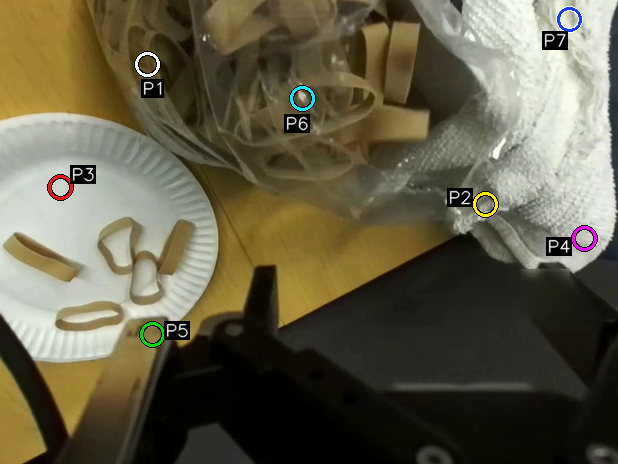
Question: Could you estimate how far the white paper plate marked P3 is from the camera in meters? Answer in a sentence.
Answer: From the viewpoint of this photo, the white paper plate marked P3 is 0.370 metres away.

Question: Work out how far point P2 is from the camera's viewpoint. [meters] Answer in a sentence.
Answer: The distance from the camera to point P2 comes out to 0.314 metres.

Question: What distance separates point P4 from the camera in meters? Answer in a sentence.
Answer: Relative to the camera, point P4 sits at a depth of 0.322 metres.

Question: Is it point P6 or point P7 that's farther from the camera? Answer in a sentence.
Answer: Comparing point P7 and point P6, the more distant object is point P7.

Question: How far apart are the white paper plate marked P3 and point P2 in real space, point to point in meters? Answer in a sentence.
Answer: Between the white paper plate marked P3 and point P2, the distance is 0.315 metres.

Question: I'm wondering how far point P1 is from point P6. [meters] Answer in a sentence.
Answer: The 3D distance between point P6 and point P1 comes to 0.093 metres.

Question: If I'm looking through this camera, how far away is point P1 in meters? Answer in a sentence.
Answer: The z-distance from the camera to point P1 is 0.257 metres.

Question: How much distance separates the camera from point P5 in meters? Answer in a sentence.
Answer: Along the camera's viewing axis, point P5 is 0.111 metres out.

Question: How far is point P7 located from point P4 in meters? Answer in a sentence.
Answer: The distance from point P7 to point P4 is 0.143 metres.

